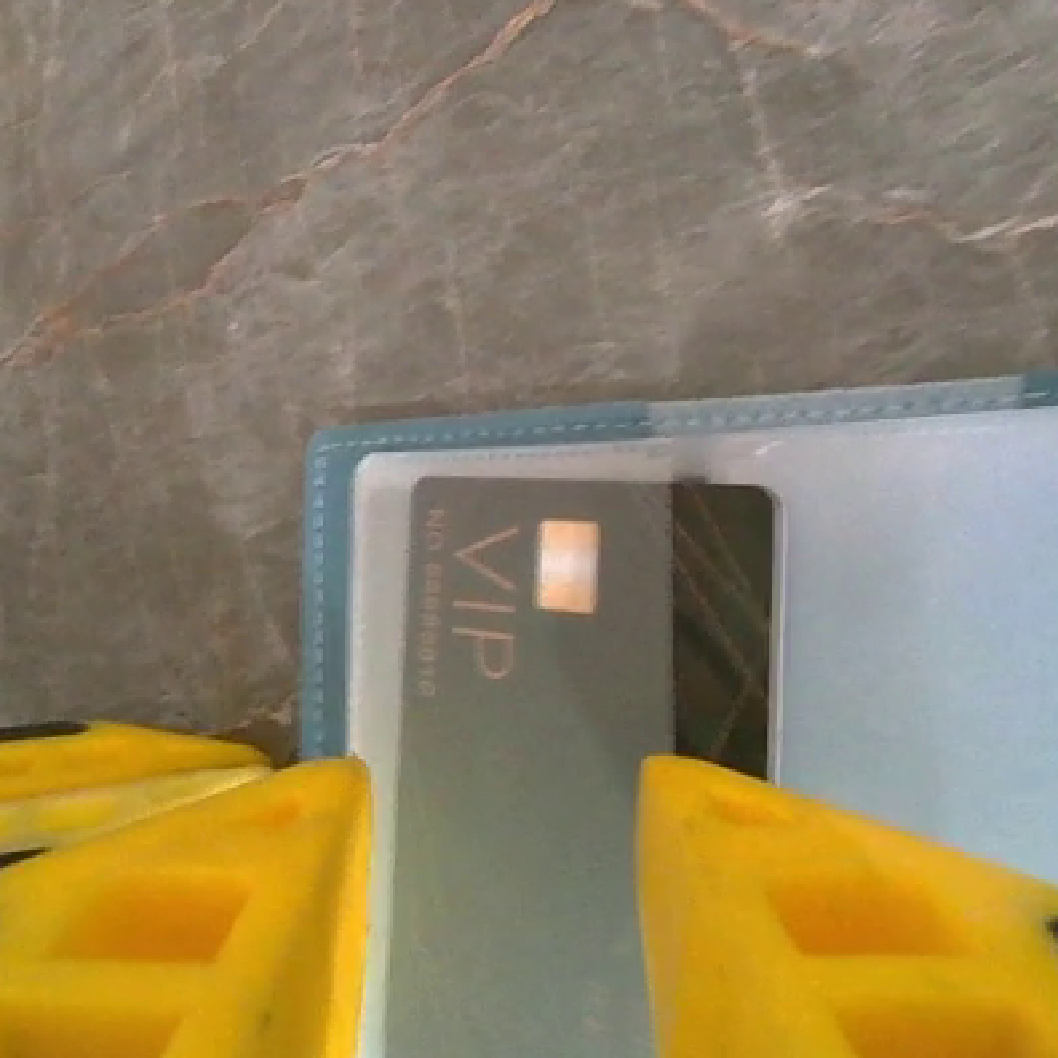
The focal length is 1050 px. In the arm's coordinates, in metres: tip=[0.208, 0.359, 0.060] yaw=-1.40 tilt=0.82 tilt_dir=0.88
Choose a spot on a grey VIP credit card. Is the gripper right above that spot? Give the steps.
Grey VIP credit card: pixel (538, 666)
Where the gripper would land: (665, 754)
Error right in the image ≈ -0.018 m
Error up in the image ≈ 0.008 m
Image right, in the arm's axes = (cos(yaw), sin(yaw)) = (cos(-1.40), sin(-1.40)) = (0.170, -0.985)
Image up, in the arm's axes = (-sin(yaw), cos(yaw)) = (0.985, 0.170)
Move = error right × image right + error up × image up = -0.018 × (0.170, -0.985) + 0.008 × (0.985, 0.170) = (0.005, 0.019) m
Target = tip + move = (0.208, 0.359) + (0.005, 0.019) = (0.213, 0.378) m
Distance to move = √(0.005² + 0.019²) = 0.01965 m
Lined up (within 0.02 m)? 0.01965 < 0.02, so yes
